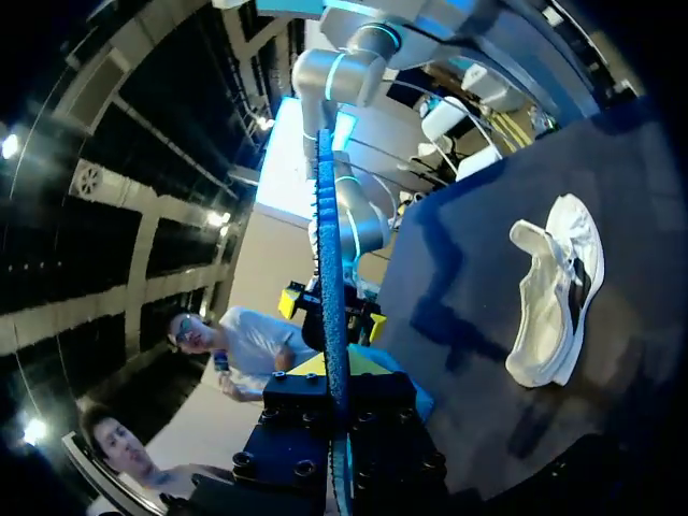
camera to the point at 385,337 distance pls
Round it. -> roughly 83 cm
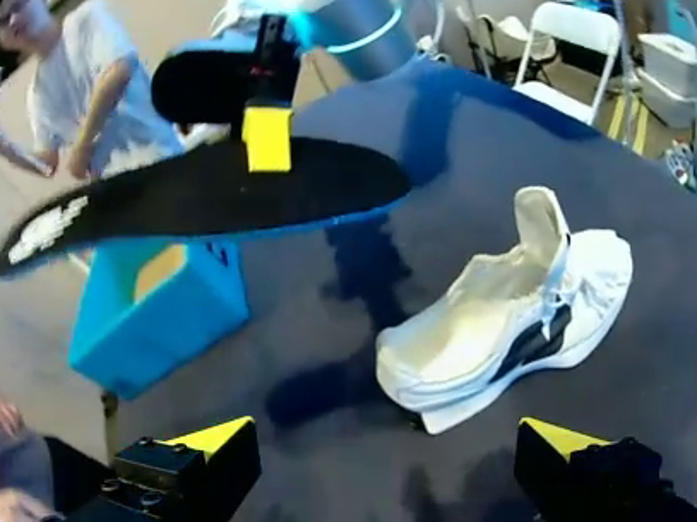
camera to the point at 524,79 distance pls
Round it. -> roughly 187 cm
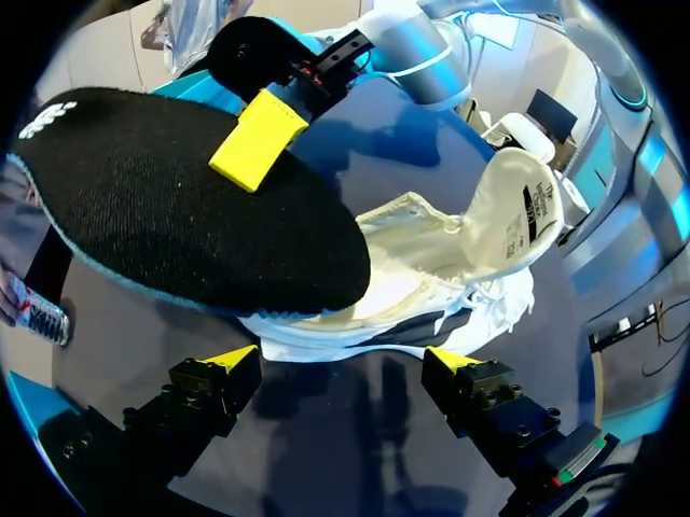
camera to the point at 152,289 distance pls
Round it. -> roughly 4 cm
